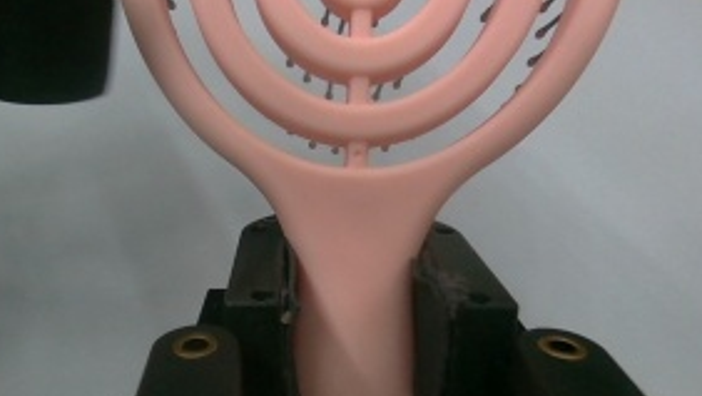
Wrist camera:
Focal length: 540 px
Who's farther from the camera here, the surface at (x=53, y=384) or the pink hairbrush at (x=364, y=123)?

The surface at (x=53, y=384)

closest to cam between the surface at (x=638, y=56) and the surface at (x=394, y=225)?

The surface at (x=394, y=225)

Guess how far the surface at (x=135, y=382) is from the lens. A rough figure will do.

18 centimeters

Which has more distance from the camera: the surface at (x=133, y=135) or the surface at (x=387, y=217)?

The surface at (x=133, y=135)

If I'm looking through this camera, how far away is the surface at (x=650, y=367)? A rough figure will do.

20 centimeters

